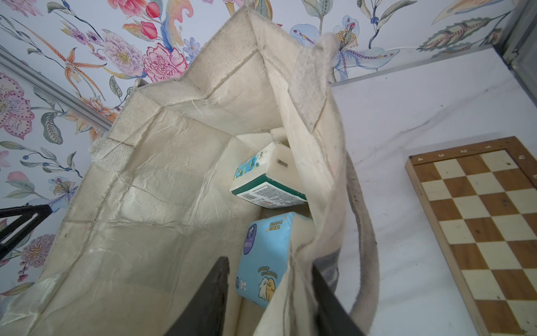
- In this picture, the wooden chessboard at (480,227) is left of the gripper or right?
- Right.
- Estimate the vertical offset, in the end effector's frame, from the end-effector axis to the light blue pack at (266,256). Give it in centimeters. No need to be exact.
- 11 centimeters down.
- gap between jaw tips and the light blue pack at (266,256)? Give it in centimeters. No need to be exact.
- 15 centimeters.
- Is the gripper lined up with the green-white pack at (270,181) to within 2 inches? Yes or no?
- Yes.
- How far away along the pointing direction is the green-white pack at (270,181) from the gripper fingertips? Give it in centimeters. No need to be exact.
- 13 centimeters.
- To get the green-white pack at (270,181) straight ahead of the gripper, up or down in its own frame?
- Down.
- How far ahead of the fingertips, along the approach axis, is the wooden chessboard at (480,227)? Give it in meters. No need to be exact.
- 0.11 meters.
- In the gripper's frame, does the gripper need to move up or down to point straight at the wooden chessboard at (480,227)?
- Down.
